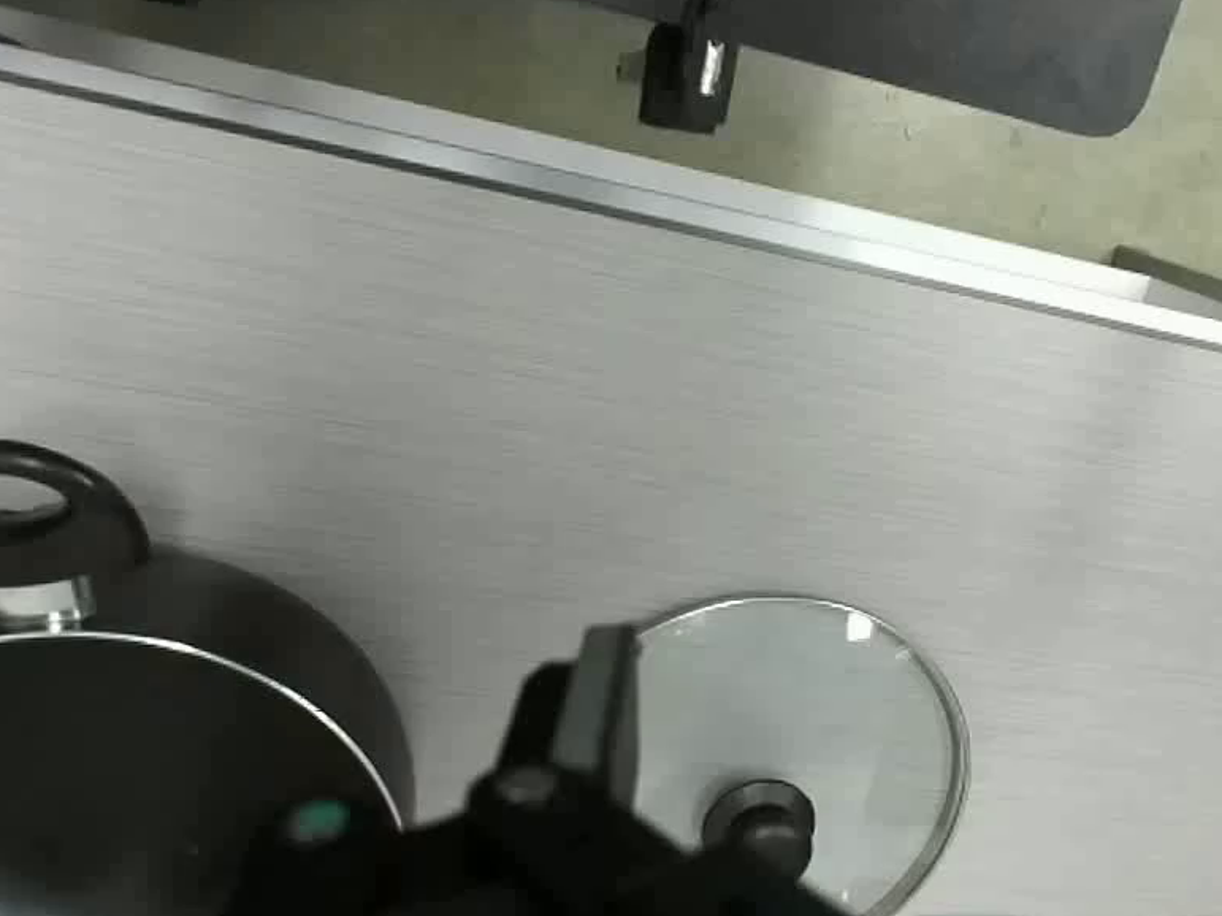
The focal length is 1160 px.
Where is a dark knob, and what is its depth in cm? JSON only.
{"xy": [763, 813], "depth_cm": 59.0}
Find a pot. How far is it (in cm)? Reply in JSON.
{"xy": [15, 801], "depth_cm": 53.8}
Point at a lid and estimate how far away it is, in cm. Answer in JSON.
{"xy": [798, 698], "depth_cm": 61.4}
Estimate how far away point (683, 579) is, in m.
0.574
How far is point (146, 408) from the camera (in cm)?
48.9
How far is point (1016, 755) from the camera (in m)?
0.660
